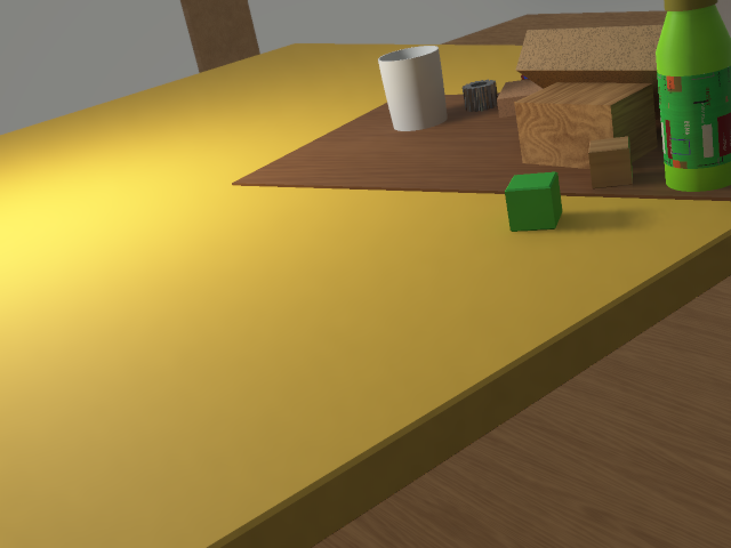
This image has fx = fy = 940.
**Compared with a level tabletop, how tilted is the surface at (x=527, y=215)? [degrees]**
90

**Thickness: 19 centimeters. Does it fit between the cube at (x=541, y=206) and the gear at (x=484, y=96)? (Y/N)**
Y

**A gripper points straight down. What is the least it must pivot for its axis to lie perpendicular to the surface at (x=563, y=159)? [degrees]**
90

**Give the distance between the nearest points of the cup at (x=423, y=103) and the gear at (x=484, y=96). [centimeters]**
2

